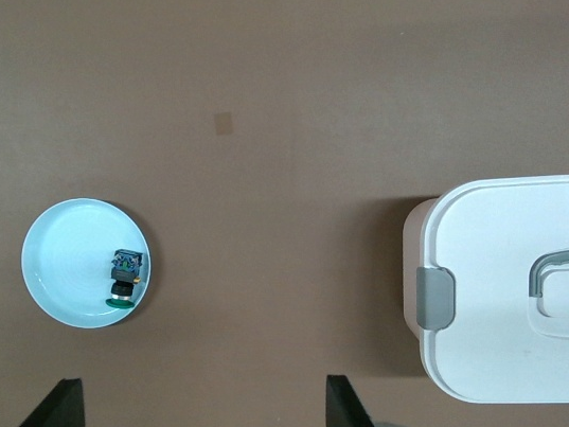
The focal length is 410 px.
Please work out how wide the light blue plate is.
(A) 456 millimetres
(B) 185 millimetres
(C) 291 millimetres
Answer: B
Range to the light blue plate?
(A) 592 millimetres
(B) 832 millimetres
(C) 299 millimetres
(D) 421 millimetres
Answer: A
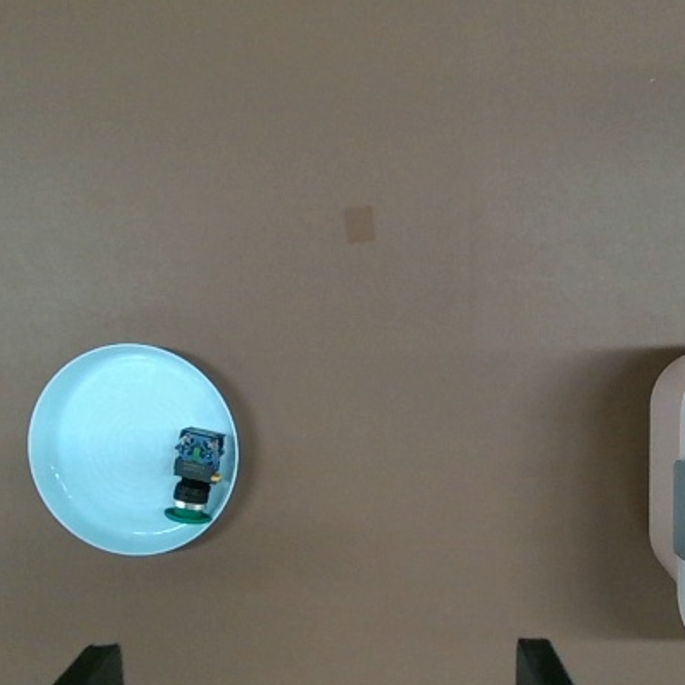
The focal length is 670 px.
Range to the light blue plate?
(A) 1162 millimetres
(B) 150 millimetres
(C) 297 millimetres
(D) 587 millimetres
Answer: D
